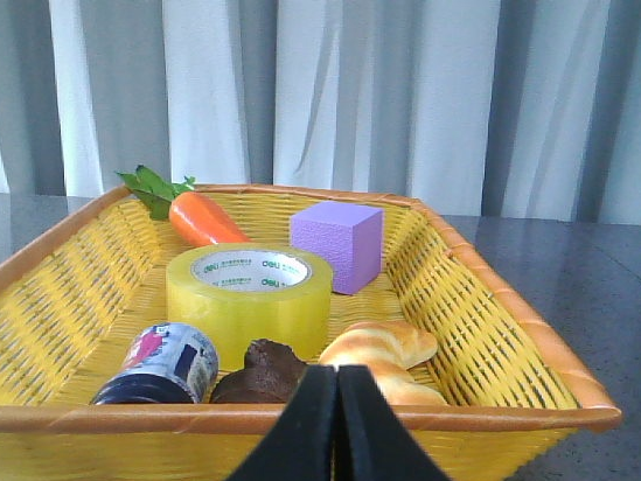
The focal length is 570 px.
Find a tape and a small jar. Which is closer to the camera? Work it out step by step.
Tape: pixel (249, 298), depth ~ 34.4 cm
Small jar: pixel (159, 366), depth ~ 26.3 cm
Compare the depths: 26.3 < 34.4
Closer to the camera: small jar
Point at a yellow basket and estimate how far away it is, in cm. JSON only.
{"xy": [527, 328], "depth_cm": 29.9}
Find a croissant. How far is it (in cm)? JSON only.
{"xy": [377, 351], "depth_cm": 31.2}
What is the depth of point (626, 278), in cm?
57.8
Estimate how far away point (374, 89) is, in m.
0.71
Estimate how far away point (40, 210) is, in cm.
67.6
